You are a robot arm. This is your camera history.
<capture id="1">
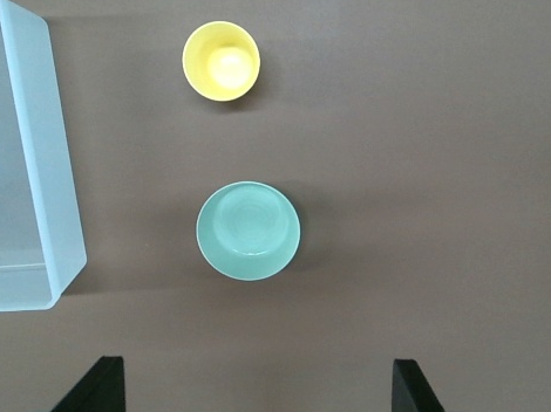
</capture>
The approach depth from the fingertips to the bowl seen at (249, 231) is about forty-one centimetres.
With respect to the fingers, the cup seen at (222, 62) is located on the left.
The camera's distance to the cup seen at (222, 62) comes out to fifty-three centimetres.
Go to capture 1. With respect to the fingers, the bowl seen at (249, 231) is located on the left.
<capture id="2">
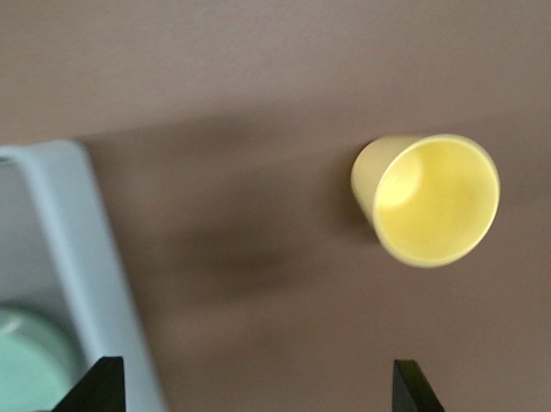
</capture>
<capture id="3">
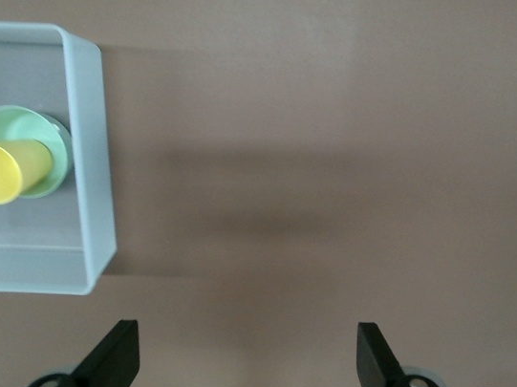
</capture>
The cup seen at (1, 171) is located forty centimetres from the end effector's fingertips.
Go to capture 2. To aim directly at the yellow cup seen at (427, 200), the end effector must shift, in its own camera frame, up.
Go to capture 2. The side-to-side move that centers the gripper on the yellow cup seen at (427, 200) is eleven centimetres right.
